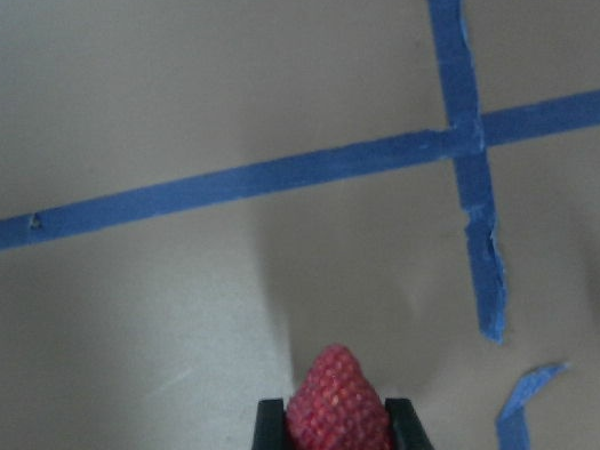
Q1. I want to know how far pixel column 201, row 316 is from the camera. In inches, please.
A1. Looks like 6.7 inches.

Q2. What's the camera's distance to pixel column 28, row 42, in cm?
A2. I'd say 16.6 centimeters.

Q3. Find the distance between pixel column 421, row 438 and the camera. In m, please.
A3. Around 0.131 meters.

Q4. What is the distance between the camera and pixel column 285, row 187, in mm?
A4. 163 millimeters from the camera.

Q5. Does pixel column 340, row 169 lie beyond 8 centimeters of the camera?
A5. yes

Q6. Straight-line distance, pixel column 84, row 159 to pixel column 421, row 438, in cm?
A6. Roughly 12.9 centimeters.

